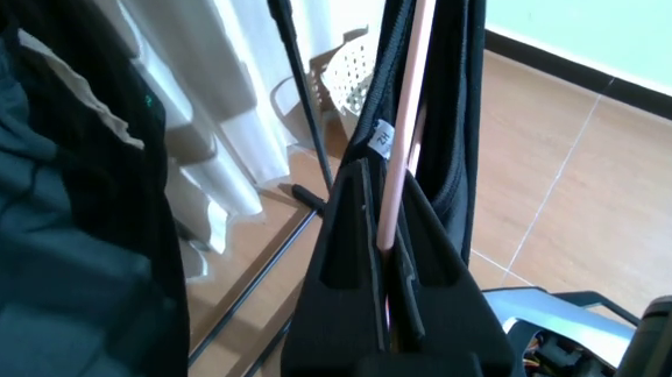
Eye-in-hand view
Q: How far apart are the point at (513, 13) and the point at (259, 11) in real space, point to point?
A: Straight line: 0.978 metres.
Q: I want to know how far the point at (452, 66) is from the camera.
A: 0.166 metres, roughly.
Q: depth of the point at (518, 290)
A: That's 0.872 metres.
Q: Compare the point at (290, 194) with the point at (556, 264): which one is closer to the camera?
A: Closer: the point at (556, 264)
